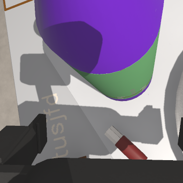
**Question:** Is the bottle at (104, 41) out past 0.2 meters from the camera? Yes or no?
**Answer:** no

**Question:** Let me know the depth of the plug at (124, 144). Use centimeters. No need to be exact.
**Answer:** 19 centimeters

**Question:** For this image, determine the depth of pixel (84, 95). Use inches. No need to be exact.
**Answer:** 9 inches

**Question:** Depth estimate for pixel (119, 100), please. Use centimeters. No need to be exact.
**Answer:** 21 centimeters

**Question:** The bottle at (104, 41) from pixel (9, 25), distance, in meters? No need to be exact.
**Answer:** 0.23 meters

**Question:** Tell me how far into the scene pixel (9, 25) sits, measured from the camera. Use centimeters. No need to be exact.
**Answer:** 27 centimeters

